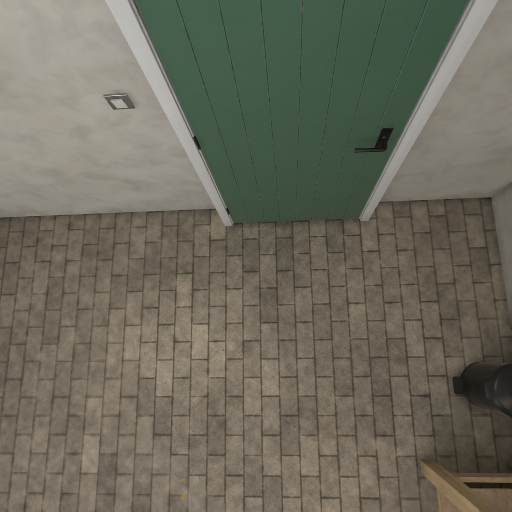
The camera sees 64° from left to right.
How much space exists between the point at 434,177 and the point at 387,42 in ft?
4.222

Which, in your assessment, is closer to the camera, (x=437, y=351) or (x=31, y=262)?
(x=437, y=351)

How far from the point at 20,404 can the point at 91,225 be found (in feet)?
3.838

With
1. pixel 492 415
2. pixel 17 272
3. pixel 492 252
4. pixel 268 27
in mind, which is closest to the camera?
pixel 268 27

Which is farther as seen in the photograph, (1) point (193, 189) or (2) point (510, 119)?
(1) point (193, 189)

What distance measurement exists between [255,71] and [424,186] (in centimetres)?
149.6

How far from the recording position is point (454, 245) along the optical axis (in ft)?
8.078

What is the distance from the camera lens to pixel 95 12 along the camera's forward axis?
111.1cm

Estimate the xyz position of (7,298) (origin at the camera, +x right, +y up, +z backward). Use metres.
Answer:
(-1.597, -0.273, -2.627)

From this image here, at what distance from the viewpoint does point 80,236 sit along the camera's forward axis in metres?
2.681

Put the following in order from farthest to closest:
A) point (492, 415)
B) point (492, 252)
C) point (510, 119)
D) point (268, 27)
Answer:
point (492, 252), point (492, 415), point (510, 119), point (268, 27)

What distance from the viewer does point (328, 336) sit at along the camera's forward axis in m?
2.405

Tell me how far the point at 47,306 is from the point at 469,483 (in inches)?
104.19

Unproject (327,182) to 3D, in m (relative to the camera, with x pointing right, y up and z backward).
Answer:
(0.348, 0.358, -1.992)

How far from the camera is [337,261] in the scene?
2.500 m

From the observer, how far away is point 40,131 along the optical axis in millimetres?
1701

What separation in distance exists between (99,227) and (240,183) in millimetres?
1190

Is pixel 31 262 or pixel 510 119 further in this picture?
pixel 31 262

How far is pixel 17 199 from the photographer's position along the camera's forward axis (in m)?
2.444

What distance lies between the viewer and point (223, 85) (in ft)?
4.119

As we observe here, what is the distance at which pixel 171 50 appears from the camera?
1107 millimetres

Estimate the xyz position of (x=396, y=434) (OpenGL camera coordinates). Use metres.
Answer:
(0.775, -0.985, -2.256)

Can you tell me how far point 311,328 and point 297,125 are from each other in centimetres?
131.6
